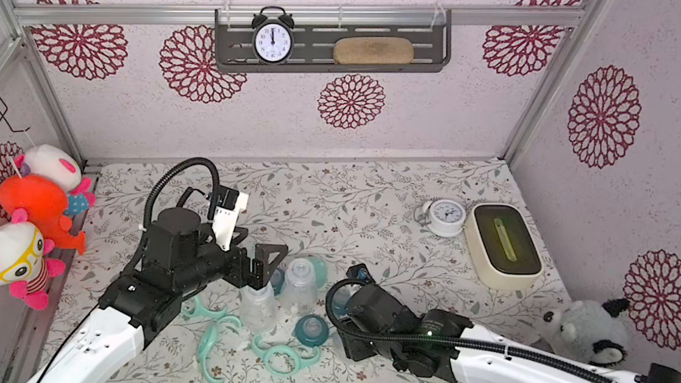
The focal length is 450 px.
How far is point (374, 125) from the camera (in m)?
1.204
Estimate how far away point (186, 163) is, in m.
0.568
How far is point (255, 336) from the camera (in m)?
0.909
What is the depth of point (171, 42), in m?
1.015
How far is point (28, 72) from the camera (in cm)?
102.6
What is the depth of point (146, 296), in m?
0.561
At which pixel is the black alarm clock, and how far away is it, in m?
(273, 36), 0.912 m
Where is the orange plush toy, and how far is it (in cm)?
(36, 196), 89.1 cm
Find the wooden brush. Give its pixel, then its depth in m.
(347, 50), 0.926 m
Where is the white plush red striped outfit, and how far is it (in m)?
(14, 252), 0.819 m
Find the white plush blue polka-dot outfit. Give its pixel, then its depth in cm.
(55, 163), 95.2 cm
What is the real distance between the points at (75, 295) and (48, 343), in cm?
10.9
